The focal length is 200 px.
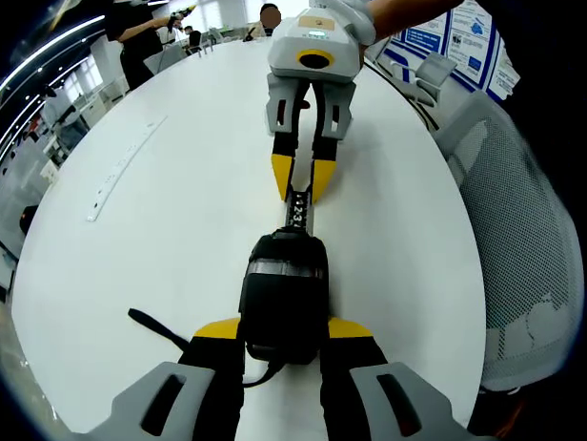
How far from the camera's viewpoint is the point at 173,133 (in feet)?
1.076

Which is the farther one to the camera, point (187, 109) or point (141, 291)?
point (187, 109)

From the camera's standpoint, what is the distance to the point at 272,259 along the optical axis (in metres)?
0.094

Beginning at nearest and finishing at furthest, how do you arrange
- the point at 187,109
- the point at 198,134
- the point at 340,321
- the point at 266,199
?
the point at 340,321
the point at 266,199
the point at 198,134
the point at 187,109

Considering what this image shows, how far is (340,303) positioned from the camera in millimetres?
171

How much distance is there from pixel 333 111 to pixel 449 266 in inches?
8.56

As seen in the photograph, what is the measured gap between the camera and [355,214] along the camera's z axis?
219 millimetres

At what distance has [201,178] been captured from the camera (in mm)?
252

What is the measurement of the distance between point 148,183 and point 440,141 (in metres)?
0.529

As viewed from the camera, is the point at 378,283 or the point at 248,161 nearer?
the point at 378,283

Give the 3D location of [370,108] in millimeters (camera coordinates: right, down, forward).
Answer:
(162, -235, 354)

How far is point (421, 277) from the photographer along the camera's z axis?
179 mm

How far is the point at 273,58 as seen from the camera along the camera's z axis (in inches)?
4.88

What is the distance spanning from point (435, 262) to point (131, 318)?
0.356m

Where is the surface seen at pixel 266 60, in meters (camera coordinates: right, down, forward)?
(-0.100, -0.622, 0.597)

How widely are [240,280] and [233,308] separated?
0.029m

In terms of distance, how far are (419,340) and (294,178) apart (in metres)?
0.233

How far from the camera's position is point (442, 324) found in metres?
0.151

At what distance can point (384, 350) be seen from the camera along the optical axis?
145 millimetres

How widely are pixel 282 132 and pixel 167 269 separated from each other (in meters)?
0.189

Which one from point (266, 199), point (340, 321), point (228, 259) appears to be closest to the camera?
point (340, 321)

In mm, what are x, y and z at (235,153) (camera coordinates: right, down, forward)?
(-84, -99, 276)
